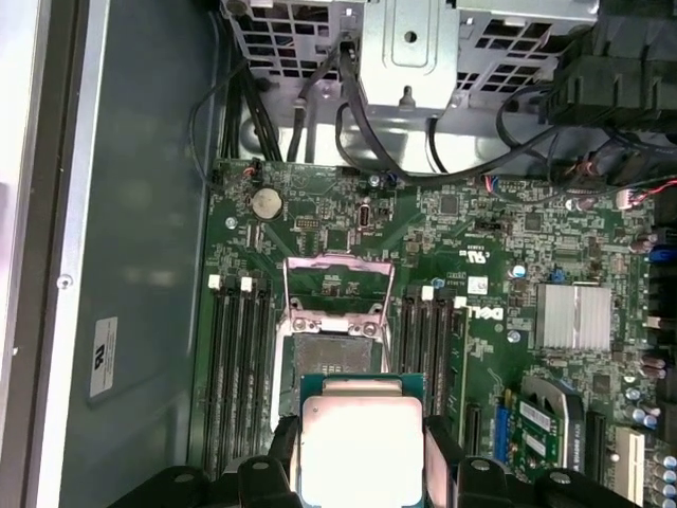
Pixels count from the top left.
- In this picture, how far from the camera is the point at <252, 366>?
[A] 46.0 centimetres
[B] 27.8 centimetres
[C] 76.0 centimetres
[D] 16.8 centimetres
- [B] 27.8 centimetres
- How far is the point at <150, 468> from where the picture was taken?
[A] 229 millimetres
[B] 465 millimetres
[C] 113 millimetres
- [A] 229 millimetres
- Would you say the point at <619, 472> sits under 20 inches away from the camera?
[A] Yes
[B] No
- [A] Yes
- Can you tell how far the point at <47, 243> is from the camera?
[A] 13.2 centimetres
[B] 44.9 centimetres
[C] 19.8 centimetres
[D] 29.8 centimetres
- [A] 13.2 centimetres
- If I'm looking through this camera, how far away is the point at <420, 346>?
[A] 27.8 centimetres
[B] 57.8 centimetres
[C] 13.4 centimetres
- [A] 27.8 centimetres
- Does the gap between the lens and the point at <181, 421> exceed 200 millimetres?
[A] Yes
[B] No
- [A] Yes
